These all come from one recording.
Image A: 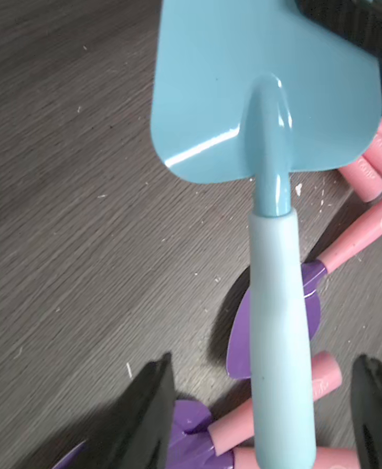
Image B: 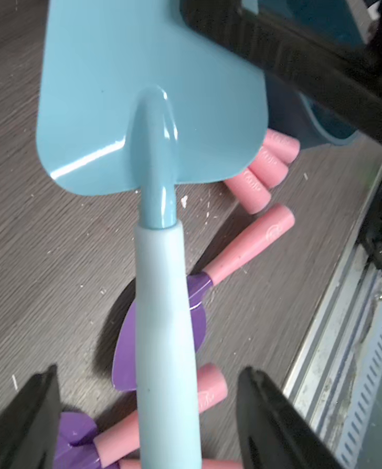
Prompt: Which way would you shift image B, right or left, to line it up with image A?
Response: right

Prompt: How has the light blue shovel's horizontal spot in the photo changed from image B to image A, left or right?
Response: right

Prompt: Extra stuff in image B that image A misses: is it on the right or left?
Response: right

